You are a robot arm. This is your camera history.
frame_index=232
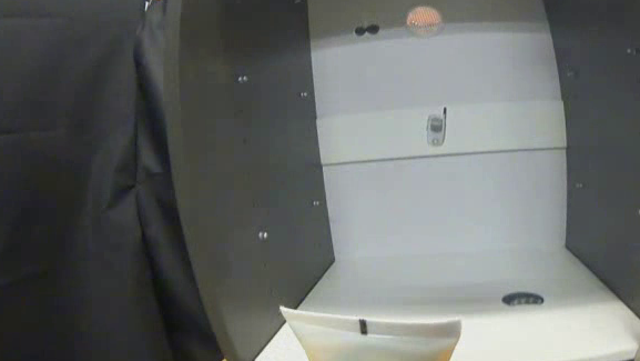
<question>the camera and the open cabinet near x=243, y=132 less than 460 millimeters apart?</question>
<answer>yes</answer>
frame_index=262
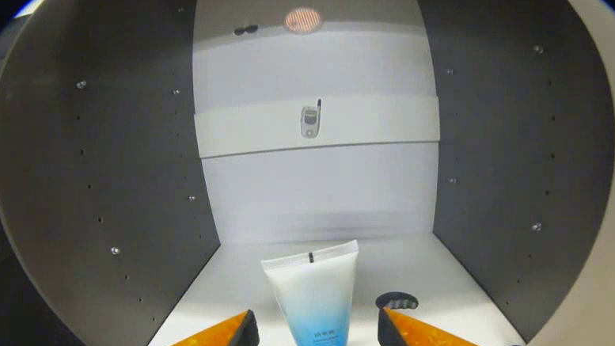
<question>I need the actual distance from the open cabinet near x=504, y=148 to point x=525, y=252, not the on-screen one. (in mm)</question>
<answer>109 millimeters</answer>
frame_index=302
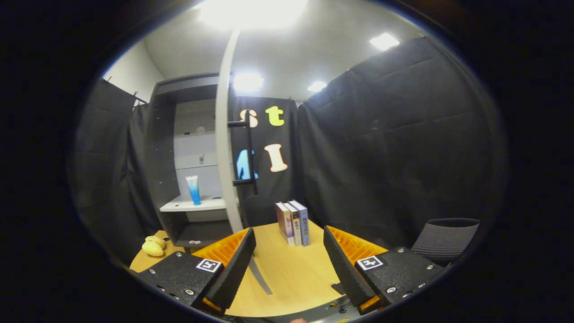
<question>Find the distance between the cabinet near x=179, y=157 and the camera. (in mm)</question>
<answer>641 millimeters</answer>
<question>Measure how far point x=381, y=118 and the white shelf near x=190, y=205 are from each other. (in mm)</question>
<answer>1089 millimeters</answer>
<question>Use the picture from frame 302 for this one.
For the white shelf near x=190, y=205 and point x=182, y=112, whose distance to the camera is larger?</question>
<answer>point x=182, y=112</answer>
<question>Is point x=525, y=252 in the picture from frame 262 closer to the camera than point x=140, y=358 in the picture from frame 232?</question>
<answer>yes</answer>
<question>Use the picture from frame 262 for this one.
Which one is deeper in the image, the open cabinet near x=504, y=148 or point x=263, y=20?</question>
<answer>point x=263, y=20</answer>
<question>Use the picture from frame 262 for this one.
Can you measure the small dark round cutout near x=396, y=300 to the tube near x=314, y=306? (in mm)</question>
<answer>155 millimeters</answer>
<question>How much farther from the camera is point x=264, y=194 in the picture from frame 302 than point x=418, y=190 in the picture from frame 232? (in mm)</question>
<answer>825 millimeters</answer>
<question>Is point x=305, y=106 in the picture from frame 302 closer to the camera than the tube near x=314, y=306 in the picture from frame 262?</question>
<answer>no</answer>
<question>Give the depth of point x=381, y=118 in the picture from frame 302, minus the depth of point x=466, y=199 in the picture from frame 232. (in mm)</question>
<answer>240 millimeters</answer>
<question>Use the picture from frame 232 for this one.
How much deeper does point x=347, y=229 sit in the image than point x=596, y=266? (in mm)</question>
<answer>209 millimeters</answer>
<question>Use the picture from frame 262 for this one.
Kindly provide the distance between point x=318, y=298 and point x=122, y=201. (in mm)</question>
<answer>197 millimeters</answer>
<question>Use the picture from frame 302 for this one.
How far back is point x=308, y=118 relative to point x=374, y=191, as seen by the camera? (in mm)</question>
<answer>679 millimeters</answer>
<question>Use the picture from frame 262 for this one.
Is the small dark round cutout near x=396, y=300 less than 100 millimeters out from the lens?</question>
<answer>no</answer>
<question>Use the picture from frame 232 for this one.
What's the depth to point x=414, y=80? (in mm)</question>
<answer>477 millimeters</answer>
